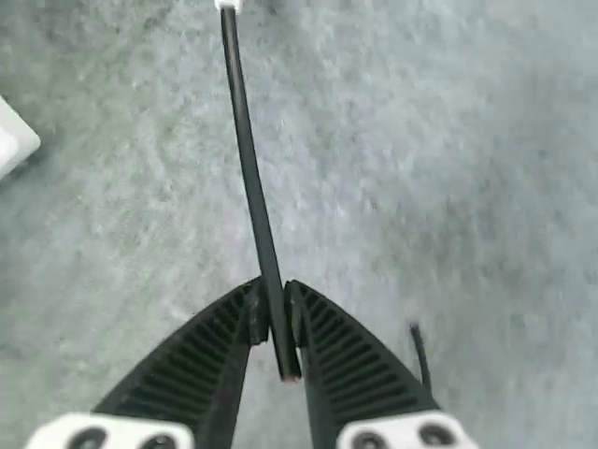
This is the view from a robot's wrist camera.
- How far is it from the surface at (402,393) over to the surface at (192,335)? A rough figure will do.
- 49 mm
- Find the distance between the surface at (402,393) and the camera. A rough figure will do.
- 87 mm
- What is the depth value of the surface at (519,147)? A rough figure will do.
- 226 mm
- Now find how far the surface at (356,208) is from the surface at (519,147). A rough figure will do.
- 93 mm
